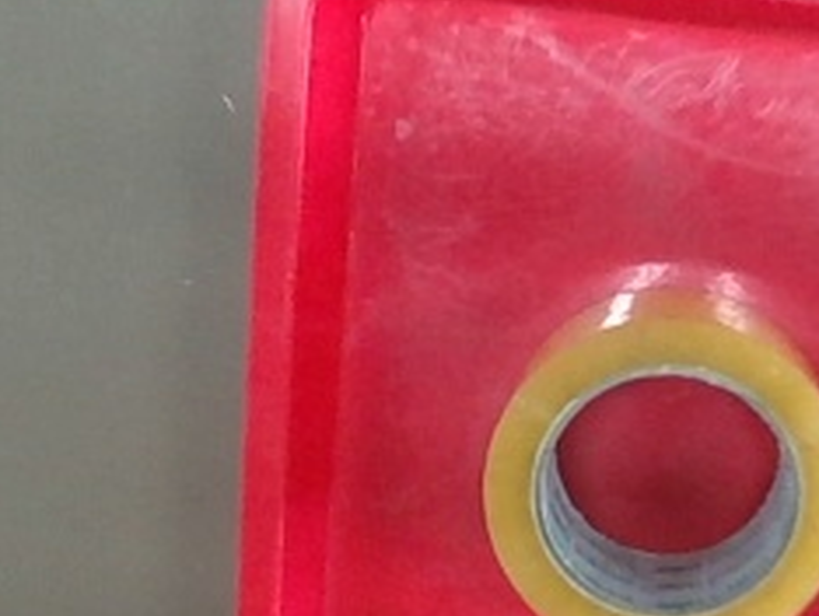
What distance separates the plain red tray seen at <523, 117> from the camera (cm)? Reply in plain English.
Seen from the camera, the plain red tray seen at <523, 117> lies at a depth of 43.2 cm.
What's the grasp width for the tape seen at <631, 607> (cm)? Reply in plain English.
A gripper closing on the tape seen at <631, 607> needs an opening of about 11.3 cm.
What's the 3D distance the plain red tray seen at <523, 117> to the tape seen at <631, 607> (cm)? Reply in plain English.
Going straight from the plain red tray seen at <523, 117> to the tape seen at <631, 607> covers 15.9 cm.
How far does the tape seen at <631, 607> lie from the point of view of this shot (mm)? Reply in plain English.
The tape seen at <631, 607> has a depth from the camera of 428 mm.
